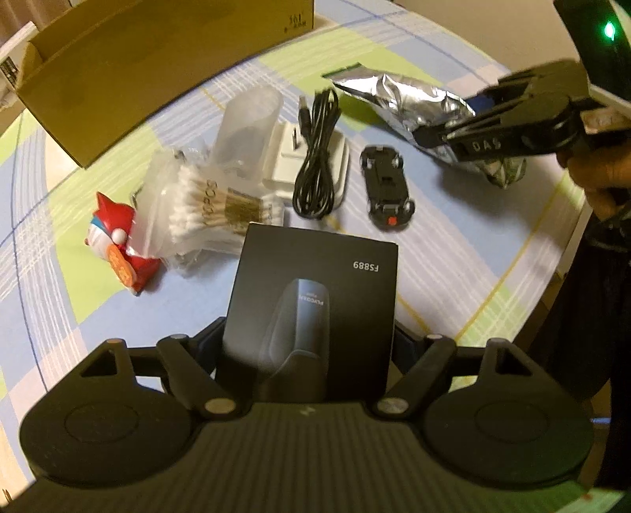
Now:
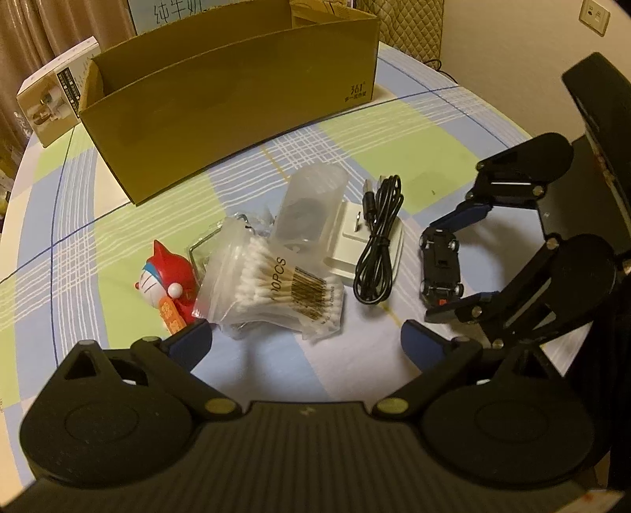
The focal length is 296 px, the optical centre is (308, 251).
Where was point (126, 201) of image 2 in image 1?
[75, 168]
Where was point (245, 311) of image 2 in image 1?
[181, 241]
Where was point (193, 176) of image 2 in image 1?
[135, 128]
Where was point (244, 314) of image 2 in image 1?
[180, 244]
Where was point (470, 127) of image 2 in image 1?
[420, 47]
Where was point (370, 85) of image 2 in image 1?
[310, 15]
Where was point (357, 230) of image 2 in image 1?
[296, 148]
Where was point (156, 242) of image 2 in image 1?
[99, 194]
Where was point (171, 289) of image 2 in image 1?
[115, 235]
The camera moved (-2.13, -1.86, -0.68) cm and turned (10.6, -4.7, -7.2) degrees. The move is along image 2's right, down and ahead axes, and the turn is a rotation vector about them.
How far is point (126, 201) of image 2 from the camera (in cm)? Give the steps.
In image 1: (75, 168)
Lens distortion: too large to triangulate
Depth: about 28.1 cm
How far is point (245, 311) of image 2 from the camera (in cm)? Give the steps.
In image 1: (181, 241)
Lens distortion: too large to triangulate
Depth: about 16.2 cm
